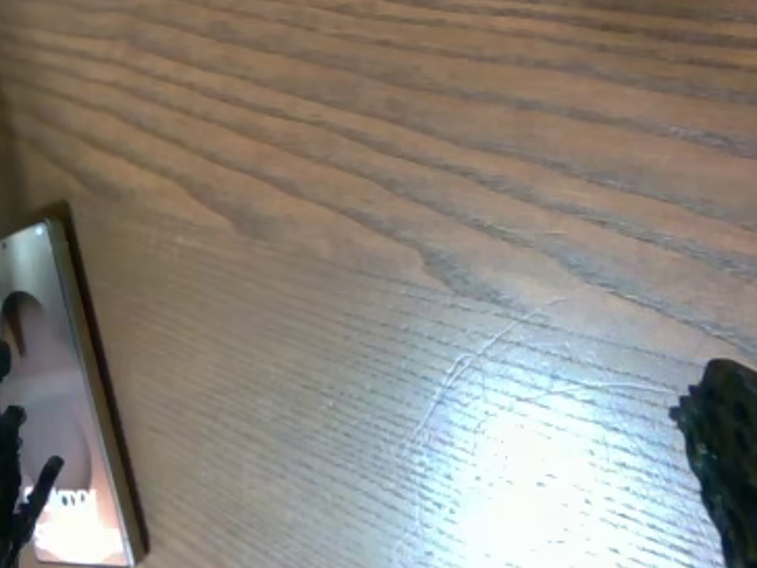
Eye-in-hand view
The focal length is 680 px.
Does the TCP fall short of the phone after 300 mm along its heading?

No.

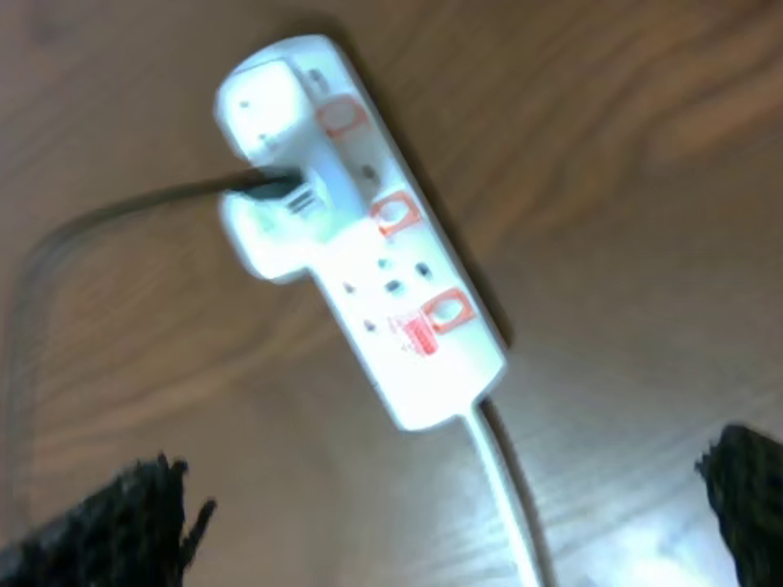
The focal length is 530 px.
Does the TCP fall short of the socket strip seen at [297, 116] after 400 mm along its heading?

No.

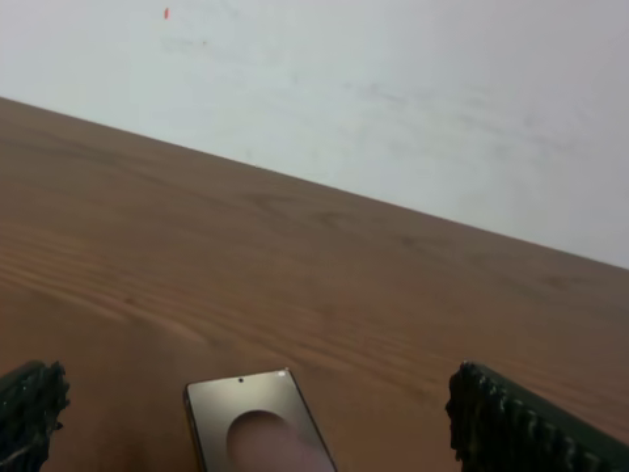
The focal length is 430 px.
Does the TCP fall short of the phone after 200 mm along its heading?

No.

